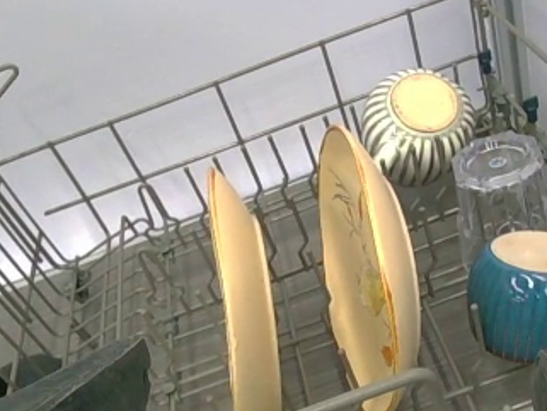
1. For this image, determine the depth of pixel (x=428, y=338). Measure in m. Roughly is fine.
0.52m
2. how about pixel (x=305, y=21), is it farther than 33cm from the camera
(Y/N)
Y
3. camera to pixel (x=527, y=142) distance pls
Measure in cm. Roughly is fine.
48cm
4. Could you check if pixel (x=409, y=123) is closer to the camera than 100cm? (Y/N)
Y
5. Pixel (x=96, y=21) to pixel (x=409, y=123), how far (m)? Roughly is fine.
0.34m
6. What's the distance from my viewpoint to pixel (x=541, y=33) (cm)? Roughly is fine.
68cm
